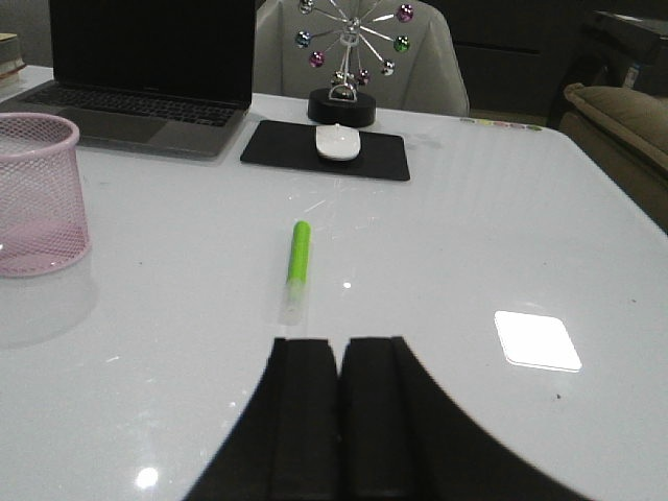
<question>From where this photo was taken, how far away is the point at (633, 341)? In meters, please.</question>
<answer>0.401 m</answer>
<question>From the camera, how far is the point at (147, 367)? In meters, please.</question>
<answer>0.328 m</answer>
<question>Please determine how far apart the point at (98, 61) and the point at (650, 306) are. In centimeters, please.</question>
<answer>77.5 cm</answer>
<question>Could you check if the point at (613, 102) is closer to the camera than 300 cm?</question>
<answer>yes</answer>
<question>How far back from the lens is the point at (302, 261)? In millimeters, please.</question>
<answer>425 mm</answer>
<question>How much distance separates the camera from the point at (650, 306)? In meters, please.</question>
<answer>0.445 m</answer>
